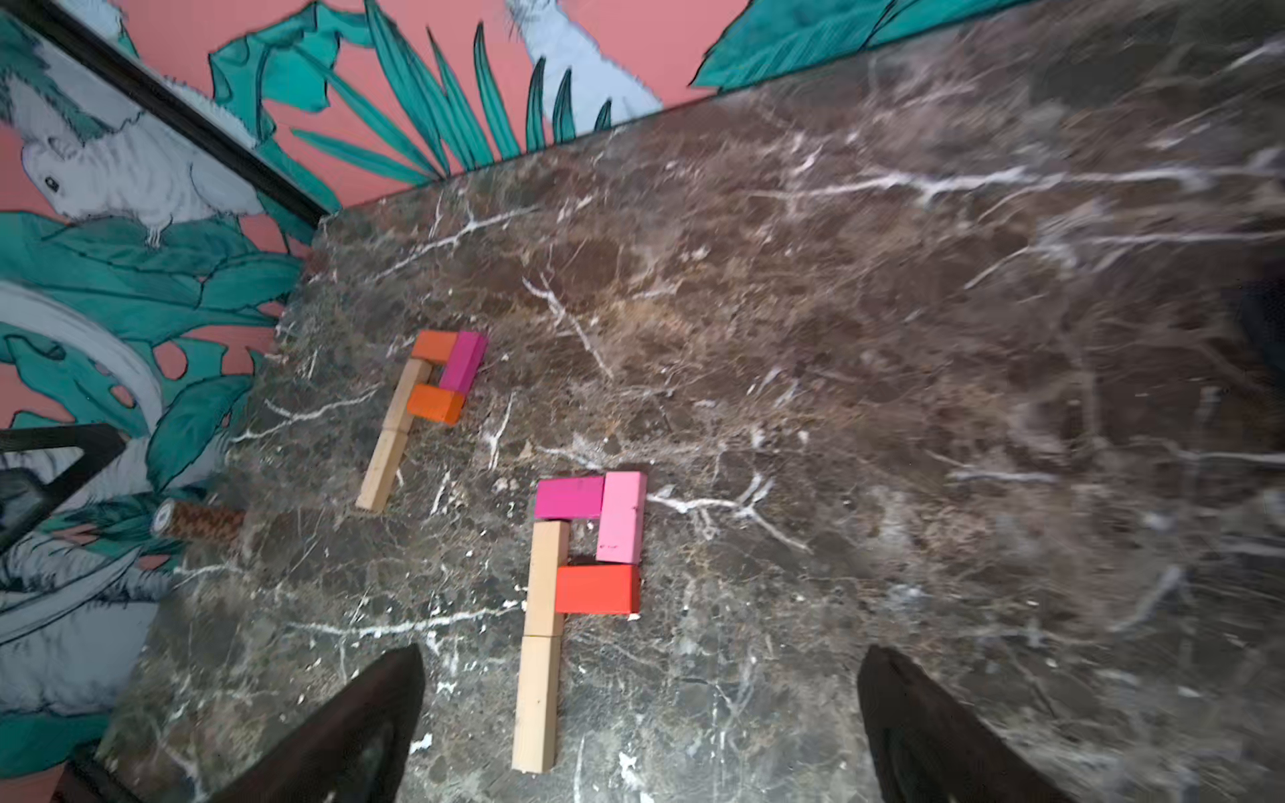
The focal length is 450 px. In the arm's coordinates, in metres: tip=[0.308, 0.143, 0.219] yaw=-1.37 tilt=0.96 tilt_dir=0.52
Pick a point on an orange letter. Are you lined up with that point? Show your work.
Orange letter: pixel (434, 403)
Going straight down, the gripper lands at: (784, 647)
Gap right in the picture ≈ -0.308 m
Gap up in the picture ≈ 0.198 m
Picture right, in the arm's axes = (cos(yaw), sin(yaw)) = (cos(-1.37), sin(-1.37)) = (0.199, -0.980)
Picture up, in the arm's axes = (-sin(yaw), cos(yaw)) = (0.980, 0.199)
Move = gap right · picture right + gap up · picture up = -0.308 · (0.199, -0.980) + 0.198 · (0.980, 0.199) = (0.133, 0.341) m
New position = tip + move = (0.308, 0.143) + (0.133, 0.341) = (0.441, 0.484) m
Distance to move = √(0.133² + 0.341²) = 0.366 m
Lined up (within 0.02 m)? 0.366 ≥ 0.02, so no
